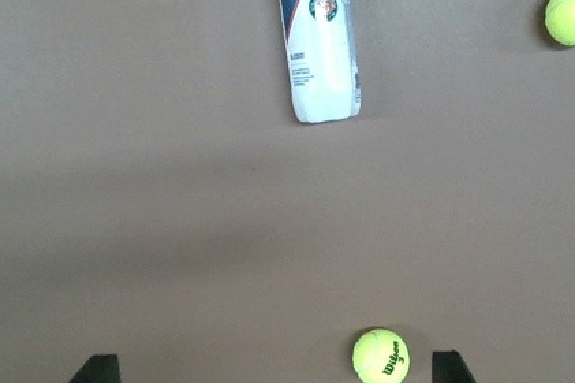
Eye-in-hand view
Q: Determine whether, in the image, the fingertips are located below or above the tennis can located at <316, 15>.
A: Below
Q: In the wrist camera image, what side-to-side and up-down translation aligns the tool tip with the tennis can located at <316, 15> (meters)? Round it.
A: Right by 0.02 metres, then up by 0.17 metres
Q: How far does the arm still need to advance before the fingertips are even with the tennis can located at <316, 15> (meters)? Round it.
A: 0.39 metres
